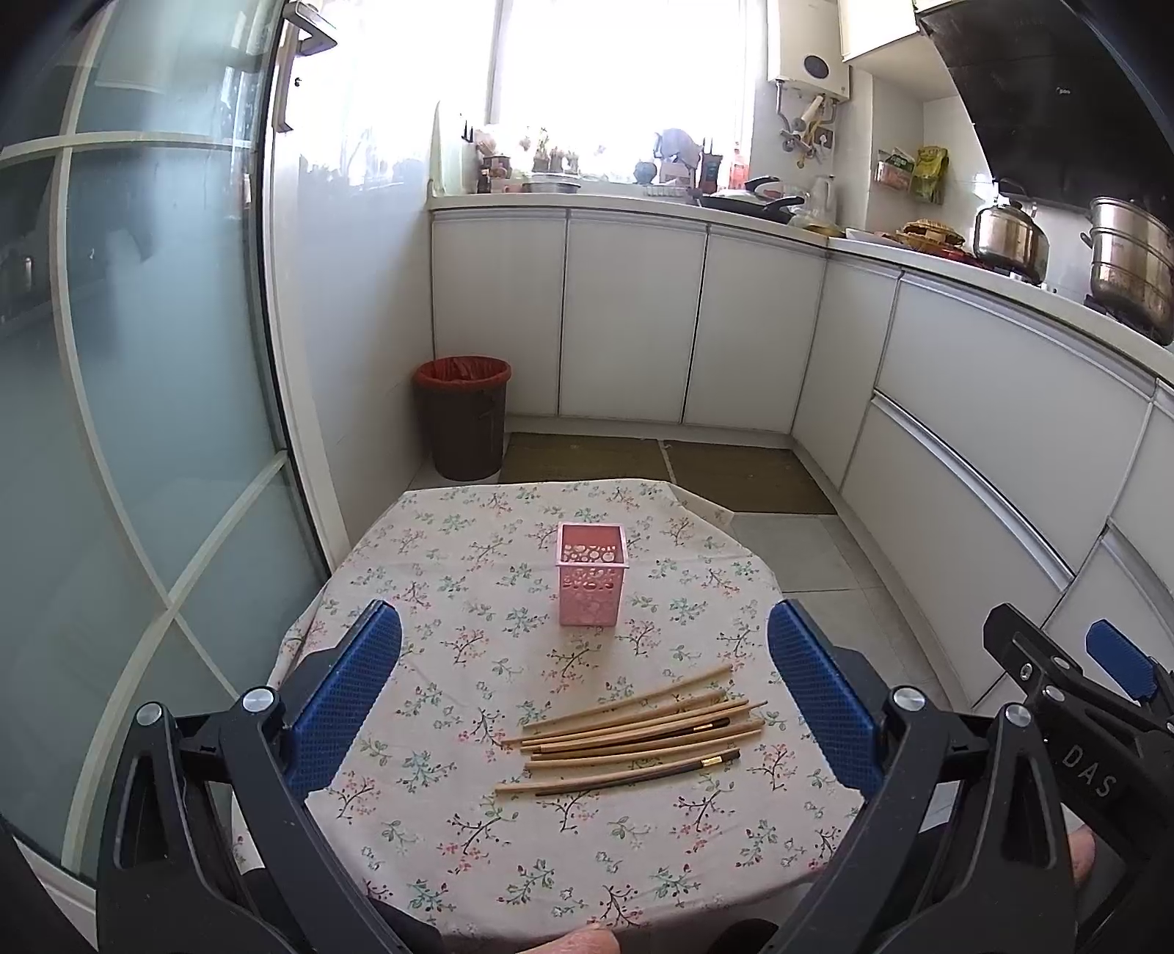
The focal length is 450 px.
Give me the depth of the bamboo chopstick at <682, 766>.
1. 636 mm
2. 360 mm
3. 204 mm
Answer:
2.
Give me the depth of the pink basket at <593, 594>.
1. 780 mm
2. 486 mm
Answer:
2.
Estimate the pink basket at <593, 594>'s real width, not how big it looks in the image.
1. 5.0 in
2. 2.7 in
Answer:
2.
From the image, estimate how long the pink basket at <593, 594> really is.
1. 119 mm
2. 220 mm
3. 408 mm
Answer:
1.
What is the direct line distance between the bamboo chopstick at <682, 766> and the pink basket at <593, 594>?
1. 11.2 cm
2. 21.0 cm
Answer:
2.
